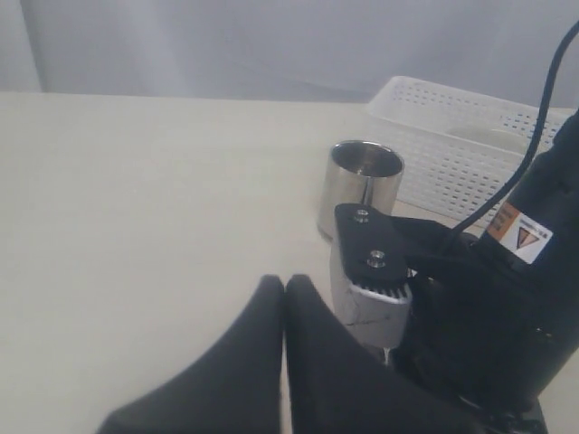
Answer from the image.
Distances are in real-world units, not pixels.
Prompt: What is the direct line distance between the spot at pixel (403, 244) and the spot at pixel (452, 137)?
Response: 254 mm

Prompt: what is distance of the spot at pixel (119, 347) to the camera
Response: 319 mm from the camera.

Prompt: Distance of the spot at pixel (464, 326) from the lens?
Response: Approximately 215 mm.

